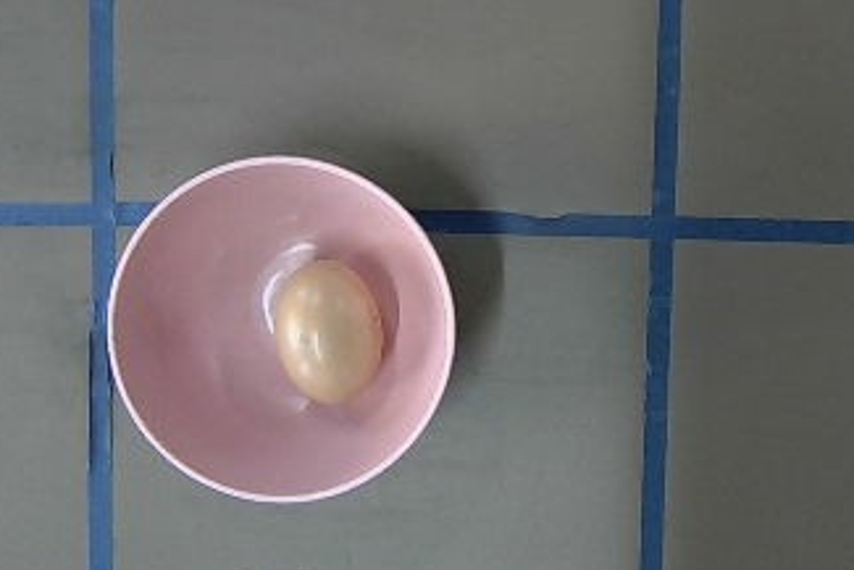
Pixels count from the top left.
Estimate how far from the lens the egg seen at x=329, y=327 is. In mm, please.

approximately 504 mm

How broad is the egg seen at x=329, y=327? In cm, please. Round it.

approximately 5 cm

